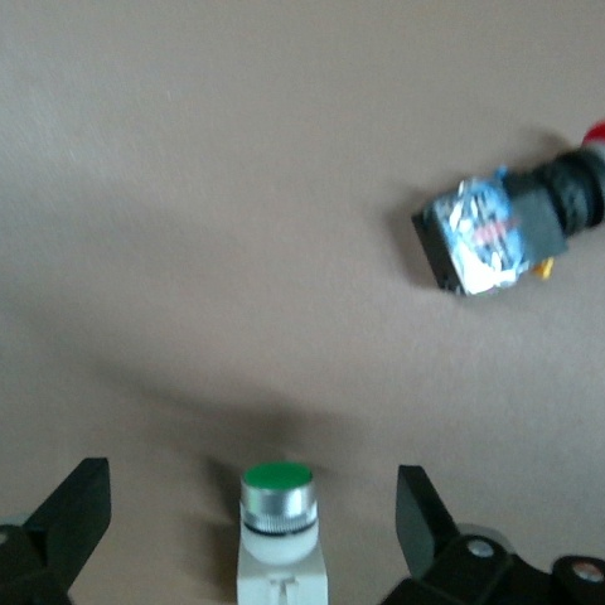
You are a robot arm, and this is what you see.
<question>Gripper pointing at the red-capped button seen at 540,231 with under 5 centimeters of offset from its axis?</question>
<answer>no</answer>
<question>Homework: in the wrist camera image, how far above or below the gripper axis is the upright green-capped button seen at 277,524? Use centimeters. No need to be exact.</question>
<answer>1 centimeter down</answer>
